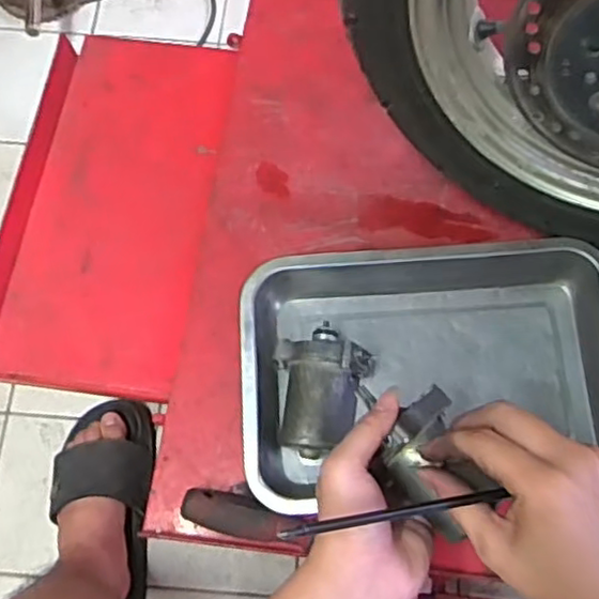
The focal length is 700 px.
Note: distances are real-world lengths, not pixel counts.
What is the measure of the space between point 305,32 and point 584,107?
336 millimetres

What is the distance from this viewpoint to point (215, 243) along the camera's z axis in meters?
0.644

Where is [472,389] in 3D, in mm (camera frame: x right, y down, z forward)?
(146, 76, 581)

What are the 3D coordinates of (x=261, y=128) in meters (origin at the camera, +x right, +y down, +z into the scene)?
(-0.035, -0.161, 0.680)

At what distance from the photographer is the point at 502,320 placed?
60.3cm

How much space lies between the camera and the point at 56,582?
616mm

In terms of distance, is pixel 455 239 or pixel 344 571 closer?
pixel 344 571

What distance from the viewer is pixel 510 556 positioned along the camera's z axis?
1.194ft

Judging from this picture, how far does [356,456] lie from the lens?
396 millimetres

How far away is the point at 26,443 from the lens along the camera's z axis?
0.915 meters

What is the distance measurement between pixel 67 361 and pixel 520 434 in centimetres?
40.8

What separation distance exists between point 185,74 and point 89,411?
1.421 feet

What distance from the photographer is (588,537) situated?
13.46 inches

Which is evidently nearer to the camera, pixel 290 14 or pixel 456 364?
pixel 456 364

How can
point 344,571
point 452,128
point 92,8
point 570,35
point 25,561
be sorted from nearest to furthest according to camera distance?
point 344,571 → point 570,35 → point 452,128 → point 25,561 → point 92,8

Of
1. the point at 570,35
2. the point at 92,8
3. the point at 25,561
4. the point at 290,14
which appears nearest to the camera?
the point at 570,35

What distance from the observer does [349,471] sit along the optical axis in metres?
0.391

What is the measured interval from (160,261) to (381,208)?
0.205 meters

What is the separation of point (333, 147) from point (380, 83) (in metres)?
0.138

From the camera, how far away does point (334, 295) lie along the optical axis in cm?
62.6

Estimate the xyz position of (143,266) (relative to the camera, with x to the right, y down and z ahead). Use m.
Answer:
(-0.139, -0.029, 0.645)

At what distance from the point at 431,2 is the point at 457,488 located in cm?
31.6

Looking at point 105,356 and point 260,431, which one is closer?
point 260,431
